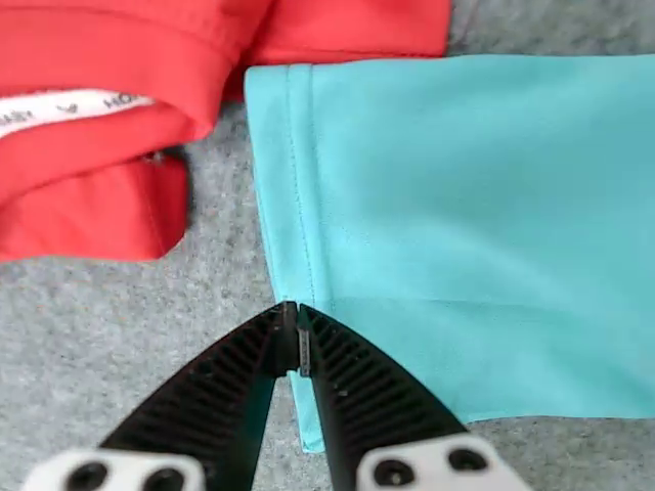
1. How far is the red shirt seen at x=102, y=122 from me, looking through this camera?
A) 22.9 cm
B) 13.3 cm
B
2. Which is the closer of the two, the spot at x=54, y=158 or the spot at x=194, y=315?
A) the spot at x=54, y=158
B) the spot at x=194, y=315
A
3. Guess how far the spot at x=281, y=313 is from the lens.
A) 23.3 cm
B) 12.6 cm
B
